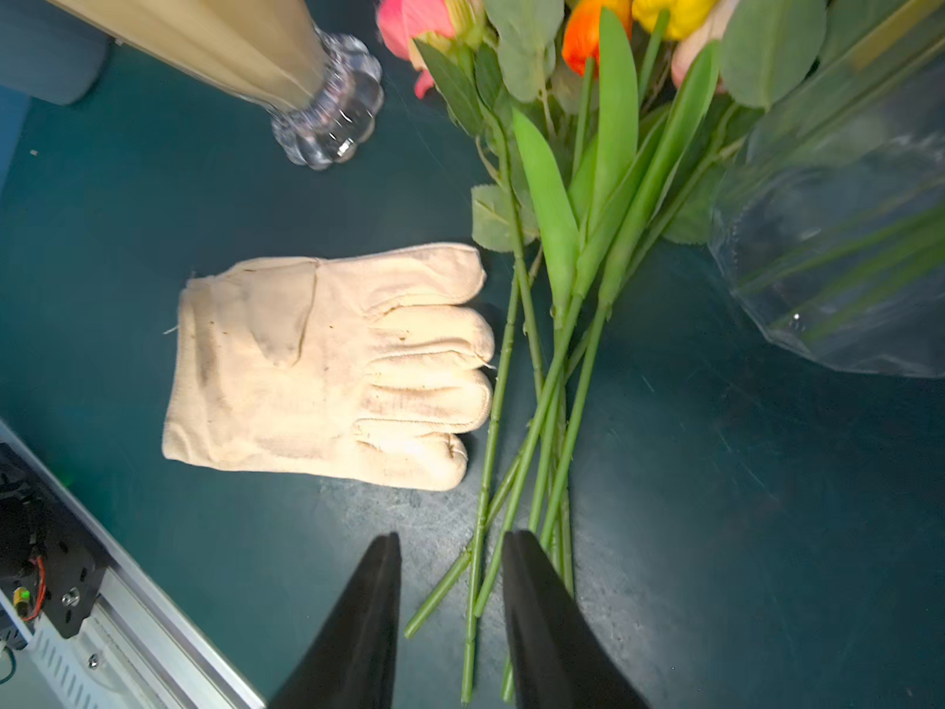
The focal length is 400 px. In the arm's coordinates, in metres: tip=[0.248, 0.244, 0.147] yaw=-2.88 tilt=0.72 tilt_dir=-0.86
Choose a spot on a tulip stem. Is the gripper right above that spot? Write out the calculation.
Tulip stem: at (657, 33)
Spot straight below the gripper: (530, 480)
Offset right in the image ≈ 0.071 m
Offset up in the image ≈ 0.200 m
Image right, in the arm's axes = (cos(yaw), sin(yaw)) = (cos(-2.88), sin(-2.88)) = (-0.966, -0.259)
Image up, in the arm's axes = (-sin(yaw), cos(yaw)) = (0.259, -0.966)
Move = offset right × image right + offset up × image up = 0.071 × (-0.966, -0.259) + 0.200 × (0.259, -0.966) = (-0.017, -0.212) m
Target = tip + move = (0.248, 0.244) + (-0.017, -0.212) = (0.231, 0.032) m
Length of the move = √((-0.017)² + (-0.212)²) = 0.213 m
Lined up (within 0.02 m)? 0.213 ≥ 0.02, so no
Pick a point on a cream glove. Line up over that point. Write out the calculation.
Cream glove: at (331, 358)
Spot straight below the gripper: (530, 480)
Offset right in the image ≈ -0.134 m
Offset up in the image ≈ 0.066 m
Image right, in the arm's axes = (cos(yaw), sin(yaw)) = (cos(-2.88), sin(-2.88)) = (-0.966, -0.259)
Image up, in the arm's axes = (-sin(yaw), cos(yaw)) = (0.259, -0.966)
Move = offset right × image right + offset up × image up = -0.134 × (-0.966, -0.259) + 0.066 × (0.259, -0.966) = (0.147, -0.029) m
Target = tip + move = (0.248, 0.244) + (0.147, -0.029) = (0.395, 0.215) m
Length of the move = √(0.147² + (-0.029)²) = 0.150 m
Already lined up (within 0.02 m)? 0.150 ≥ 0.02, so no
